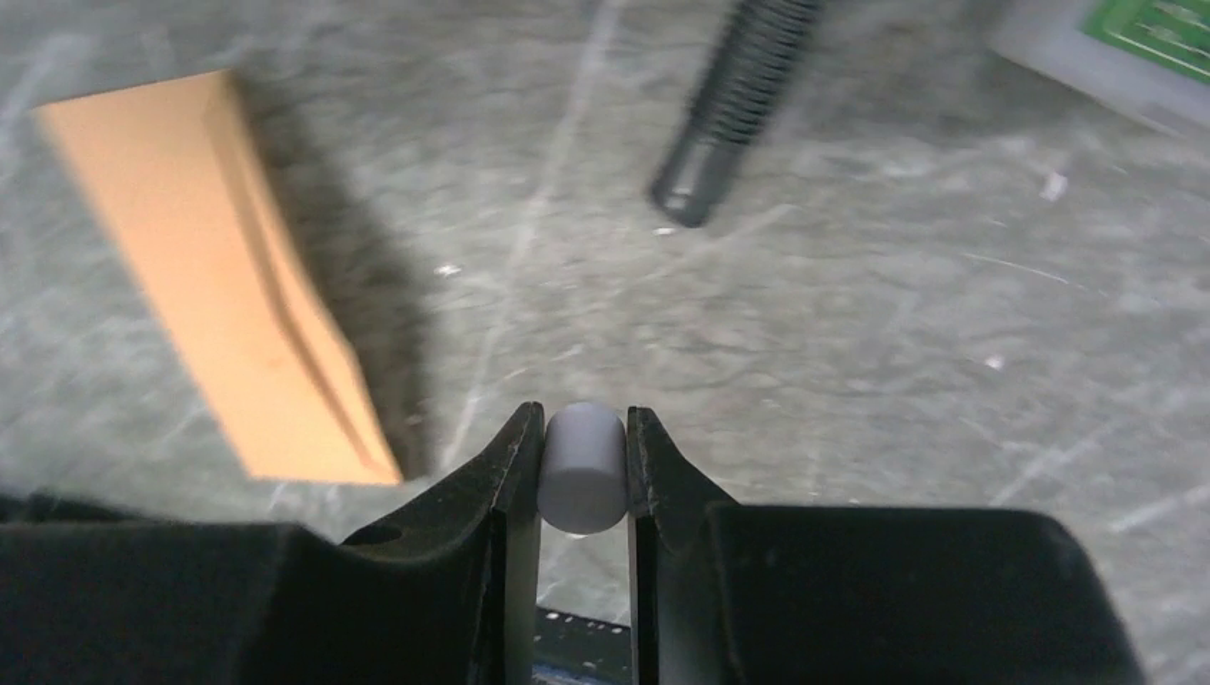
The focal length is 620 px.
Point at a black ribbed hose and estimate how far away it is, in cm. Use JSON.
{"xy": [766, 34], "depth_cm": 17.5}
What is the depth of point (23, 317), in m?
0.359
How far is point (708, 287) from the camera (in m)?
0.246
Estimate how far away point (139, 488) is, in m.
0.426
